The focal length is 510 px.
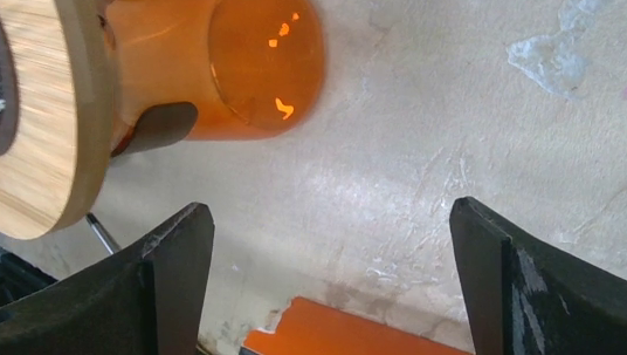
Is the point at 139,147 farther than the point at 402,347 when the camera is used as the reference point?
No

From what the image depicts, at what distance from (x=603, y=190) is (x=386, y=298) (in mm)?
120

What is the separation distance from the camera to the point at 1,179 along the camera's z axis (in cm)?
17.4

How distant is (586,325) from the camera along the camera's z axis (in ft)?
0.289

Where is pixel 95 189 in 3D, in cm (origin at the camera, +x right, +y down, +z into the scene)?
(-6.7, 0.4, 15.8)

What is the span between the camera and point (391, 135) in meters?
0.245

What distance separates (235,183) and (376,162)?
0.102m

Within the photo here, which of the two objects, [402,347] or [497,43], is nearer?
[497,43]

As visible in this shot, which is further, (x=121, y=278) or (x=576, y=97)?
(x=576, y=97)

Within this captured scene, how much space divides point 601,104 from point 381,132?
3.80 inches

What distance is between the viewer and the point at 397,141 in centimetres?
24.3

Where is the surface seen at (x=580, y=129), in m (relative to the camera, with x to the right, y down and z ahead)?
(0.104, -0.019, 0.194)

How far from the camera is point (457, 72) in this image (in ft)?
0.716

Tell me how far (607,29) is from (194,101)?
0.518 ft

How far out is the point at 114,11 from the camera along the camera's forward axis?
17.9 centimetres

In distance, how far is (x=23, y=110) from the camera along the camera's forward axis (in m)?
0.154

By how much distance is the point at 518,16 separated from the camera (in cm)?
19.9

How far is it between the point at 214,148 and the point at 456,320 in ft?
0.574

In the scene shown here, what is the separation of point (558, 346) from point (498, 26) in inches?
5.74

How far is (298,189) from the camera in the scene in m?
0.287

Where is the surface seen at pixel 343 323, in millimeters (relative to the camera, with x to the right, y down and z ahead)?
(16, 79, 273)

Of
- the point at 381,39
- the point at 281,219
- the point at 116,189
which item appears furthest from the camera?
the point at 116,189

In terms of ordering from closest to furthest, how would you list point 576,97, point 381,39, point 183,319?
point 183,319, point 576,97, point 381,39
